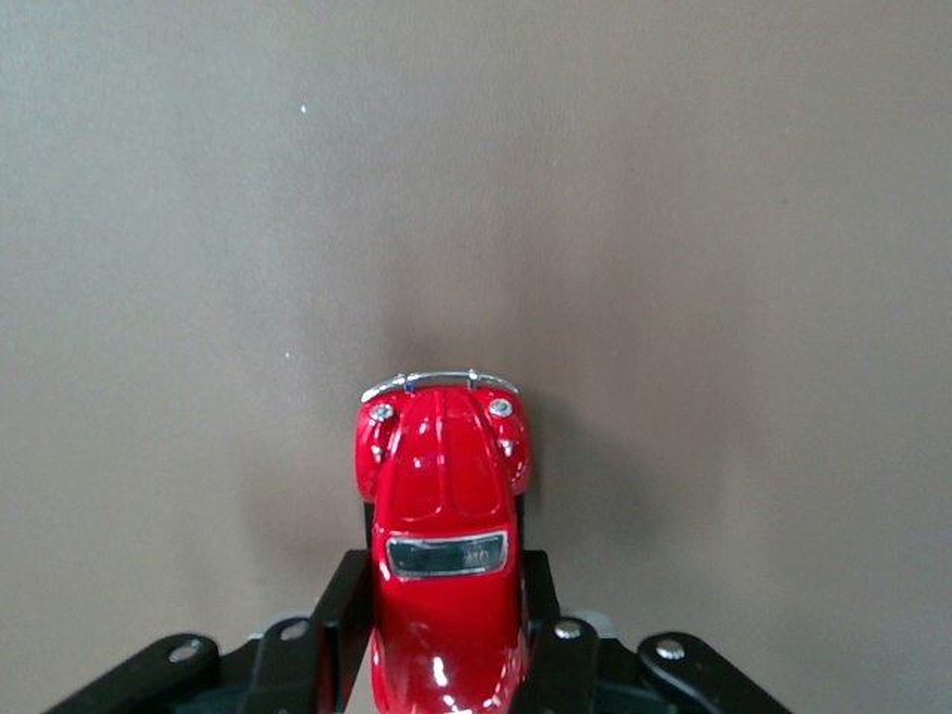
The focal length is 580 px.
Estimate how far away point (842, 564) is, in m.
0.180
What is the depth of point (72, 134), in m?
0.148
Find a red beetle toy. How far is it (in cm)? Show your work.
Pixel: (444, 449)
Edge pixels: (371, 542), (519, 542)
Apparent span = 519 - 371 = 148 px
Real span: about 3.5 cm
Distance from the camera = focal length * real span / apparent span = 580 * 3.5 / 148 = 13.7 cm
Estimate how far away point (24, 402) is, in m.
0.155
